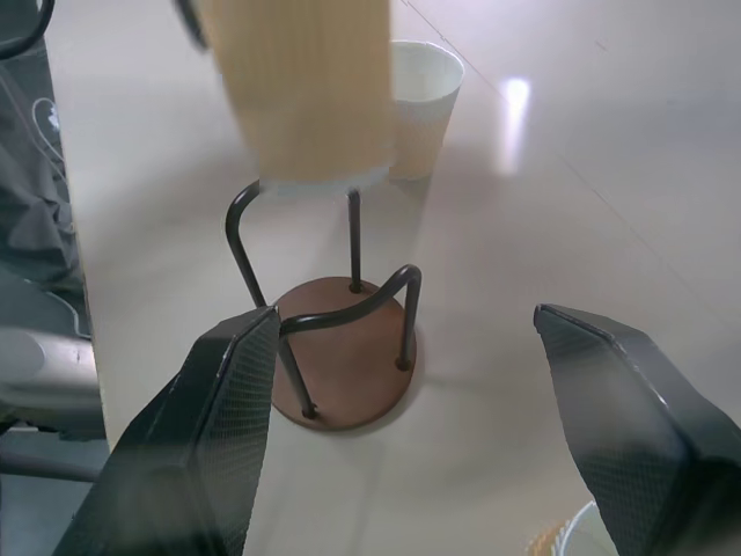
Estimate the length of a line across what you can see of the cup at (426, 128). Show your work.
Physical size ≈ 9.8 cm
Opposite edges: (426, 175), (427, 43)
Size in pixels = sqrt((427 - 426)^2 + (175 - 43)^2) = 132 px
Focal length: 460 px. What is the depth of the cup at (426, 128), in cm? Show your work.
Distance from the camera = focal length * physical size / size in pixels = 460 * 9.8 / 132 = 34.2 cm
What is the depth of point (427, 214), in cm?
35.7
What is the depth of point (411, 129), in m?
0.33
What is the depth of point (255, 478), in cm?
8.2
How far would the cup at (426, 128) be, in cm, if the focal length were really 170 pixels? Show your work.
Distance from the camera = focal length * physical size / size in pixels = 170 * 9.8 / 132 = 12.6 cm
